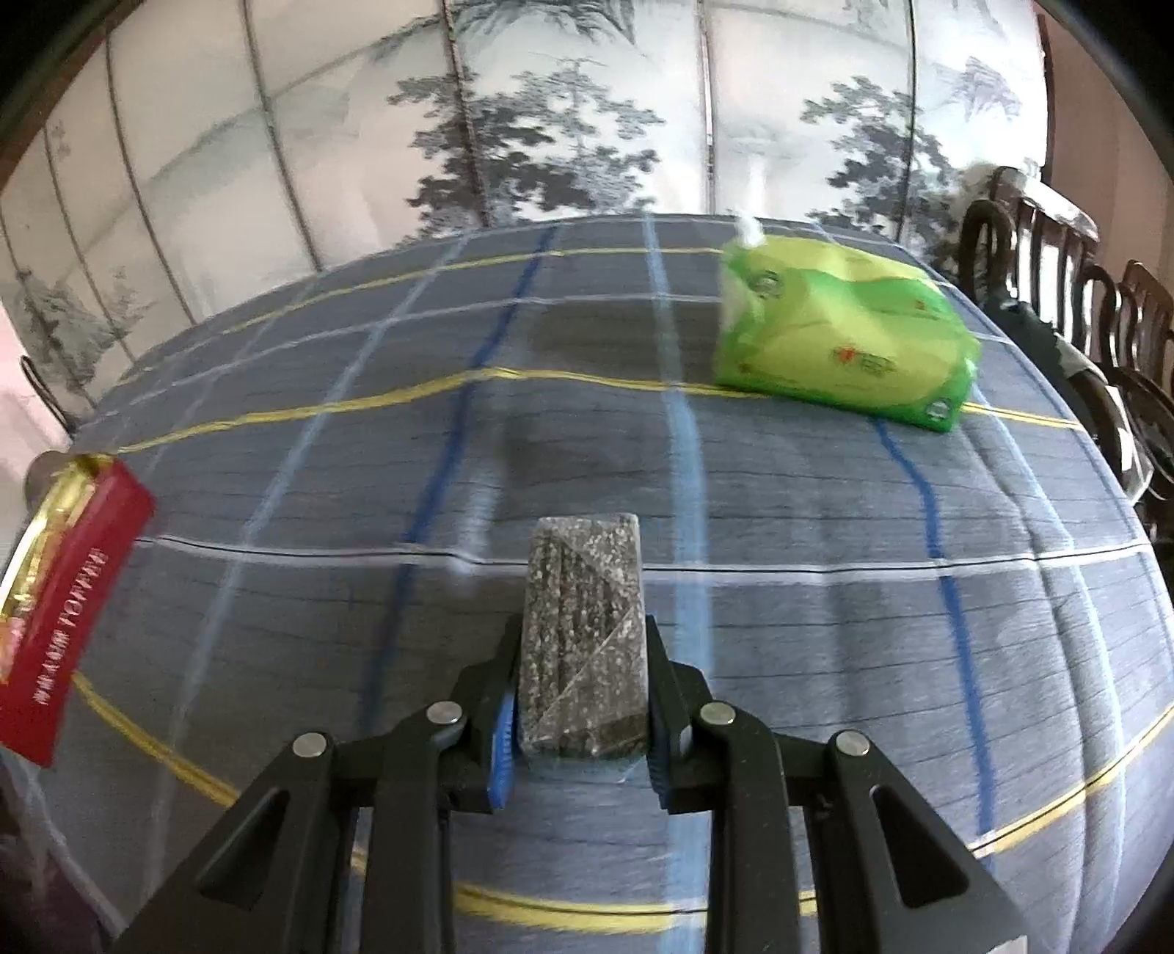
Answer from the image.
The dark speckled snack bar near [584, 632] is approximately 26 millimeters in width.
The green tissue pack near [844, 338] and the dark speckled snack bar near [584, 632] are 170 millimeters apart.
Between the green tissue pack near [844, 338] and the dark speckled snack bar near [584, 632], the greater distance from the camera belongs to the green tissue pack.
